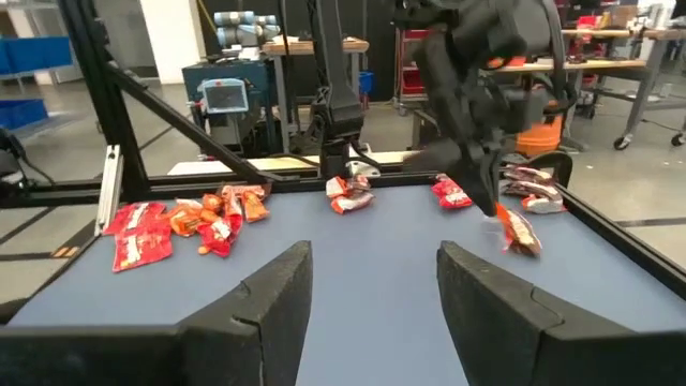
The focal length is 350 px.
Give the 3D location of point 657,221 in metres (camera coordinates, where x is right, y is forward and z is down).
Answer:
(1.841, 2.024, 0.159)

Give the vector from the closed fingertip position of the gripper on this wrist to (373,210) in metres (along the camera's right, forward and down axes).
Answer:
(0.035, 0.452, 0.008)

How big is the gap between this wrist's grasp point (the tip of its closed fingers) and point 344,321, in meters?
0.274

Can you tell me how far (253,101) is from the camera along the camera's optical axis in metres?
2.576

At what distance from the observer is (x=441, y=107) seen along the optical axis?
0.376 metres

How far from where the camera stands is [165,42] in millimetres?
4578

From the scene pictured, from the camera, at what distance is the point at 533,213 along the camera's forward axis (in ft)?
1.761

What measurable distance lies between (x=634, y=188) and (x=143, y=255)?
303.3cm

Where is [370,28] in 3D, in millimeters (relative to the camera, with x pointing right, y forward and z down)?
(278, 3879, -1866)

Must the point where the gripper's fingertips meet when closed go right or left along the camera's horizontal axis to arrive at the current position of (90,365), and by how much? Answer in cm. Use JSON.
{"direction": "left", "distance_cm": 3.7}

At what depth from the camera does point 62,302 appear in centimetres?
39.4

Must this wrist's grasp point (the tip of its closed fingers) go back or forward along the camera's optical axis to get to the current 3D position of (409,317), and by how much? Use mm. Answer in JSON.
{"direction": "forward", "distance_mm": 249}

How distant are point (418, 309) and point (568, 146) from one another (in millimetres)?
3447

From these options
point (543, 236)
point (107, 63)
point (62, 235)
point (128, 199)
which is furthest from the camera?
point (62, 235)

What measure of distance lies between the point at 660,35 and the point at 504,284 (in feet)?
12.422

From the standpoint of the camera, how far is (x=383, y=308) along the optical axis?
37.2cm

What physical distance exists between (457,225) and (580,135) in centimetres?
374.9

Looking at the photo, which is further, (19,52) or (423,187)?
(19,52)

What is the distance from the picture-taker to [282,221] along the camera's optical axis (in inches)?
21.38

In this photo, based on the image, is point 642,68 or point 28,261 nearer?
point 28,261

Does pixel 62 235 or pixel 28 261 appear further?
pixel 62 235

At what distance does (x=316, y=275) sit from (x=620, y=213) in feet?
7.978

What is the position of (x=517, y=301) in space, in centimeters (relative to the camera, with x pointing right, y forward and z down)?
(3.4, 6.8, 2.1)

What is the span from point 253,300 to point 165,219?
530mm

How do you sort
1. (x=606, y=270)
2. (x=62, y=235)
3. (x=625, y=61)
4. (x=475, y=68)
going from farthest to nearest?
(x=625, y=61)
(x=62, y=235)
(x=606, y=270)
(x=475, y=68)

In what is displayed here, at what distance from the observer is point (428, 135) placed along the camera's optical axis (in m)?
2.296

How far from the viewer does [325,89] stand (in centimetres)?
57.0
